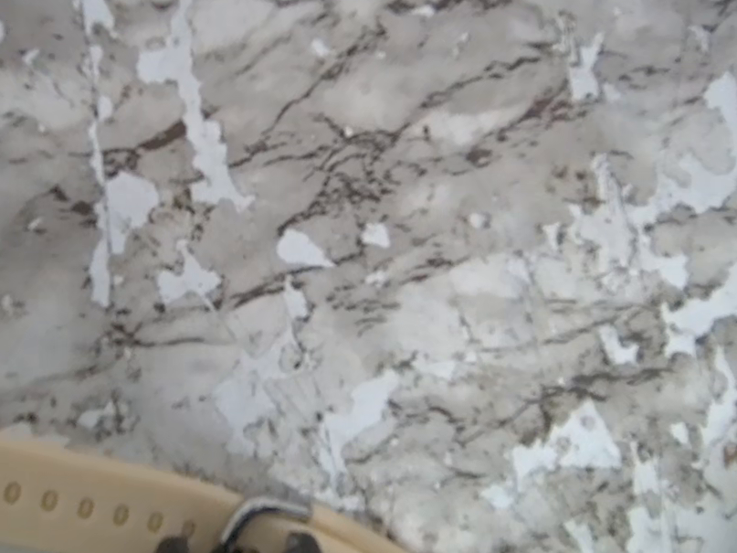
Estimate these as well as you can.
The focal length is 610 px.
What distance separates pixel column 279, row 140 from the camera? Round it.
10 centimetres
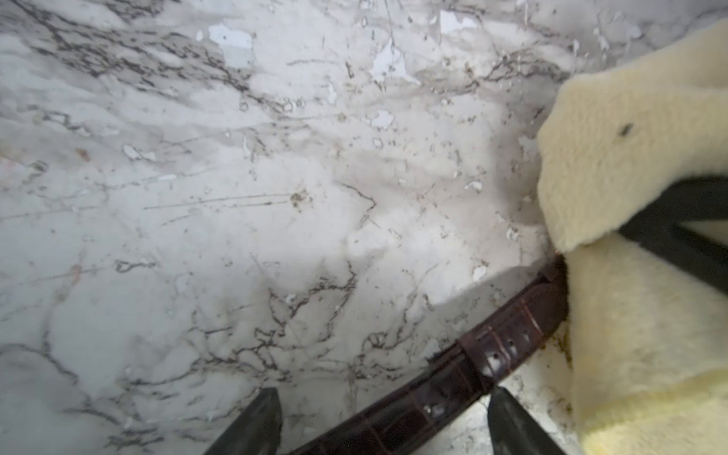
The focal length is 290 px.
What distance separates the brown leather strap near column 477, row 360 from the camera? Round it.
10 centimetres
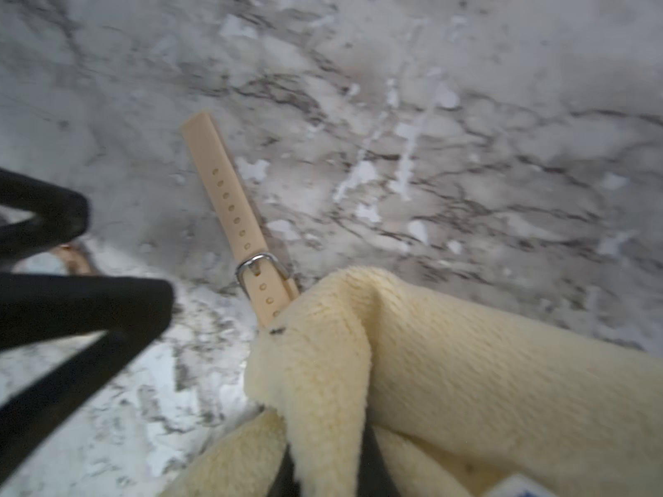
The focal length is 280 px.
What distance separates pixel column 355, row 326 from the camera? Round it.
8 centimetres
